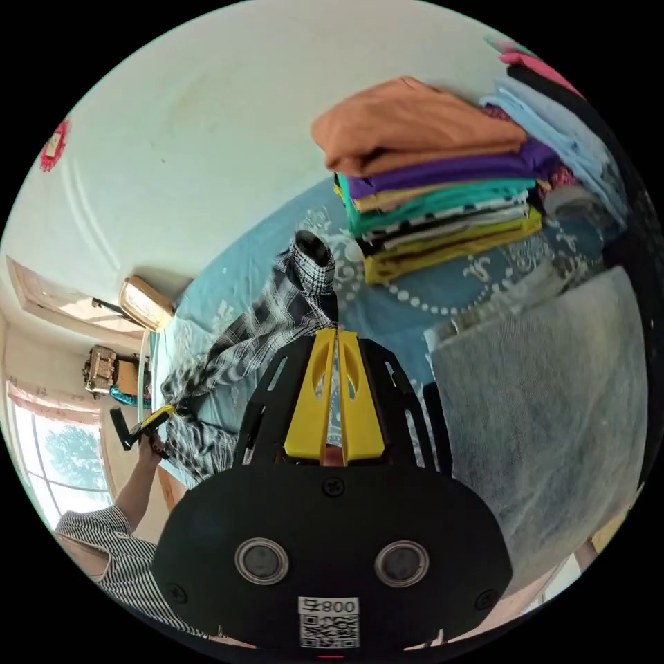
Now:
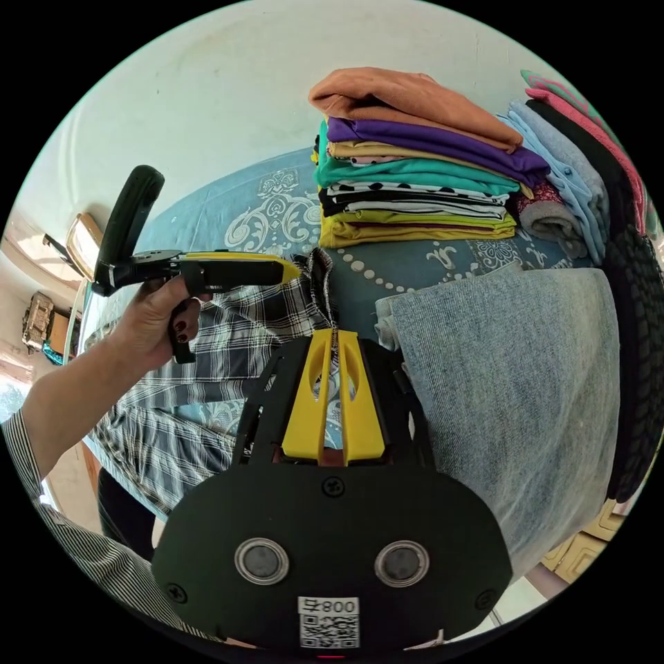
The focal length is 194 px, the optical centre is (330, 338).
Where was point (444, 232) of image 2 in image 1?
[476, 244]
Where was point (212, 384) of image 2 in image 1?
hidden
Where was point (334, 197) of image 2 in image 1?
[370, 241]
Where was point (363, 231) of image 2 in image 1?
[403, 263]
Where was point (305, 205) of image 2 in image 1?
[343, 242]
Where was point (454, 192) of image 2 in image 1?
[476, 207]
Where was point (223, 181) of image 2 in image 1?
[260, 228]
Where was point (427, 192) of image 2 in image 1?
[451, 216]
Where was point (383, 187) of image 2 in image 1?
[411, 223]
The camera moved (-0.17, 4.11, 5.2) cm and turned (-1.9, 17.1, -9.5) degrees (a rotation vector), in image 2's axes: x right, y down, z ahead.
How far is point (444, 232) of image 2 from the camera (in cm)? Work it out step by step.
Match in image 1: (476, 244)
Lens distortion: too large to triangulate
Estimated depth ≈ 25.5 cm
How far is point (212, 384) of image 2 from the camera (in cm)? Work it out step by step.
Match in image 1: hidden, so can't triangulate
Estimated depth ≈ 26.1 cm
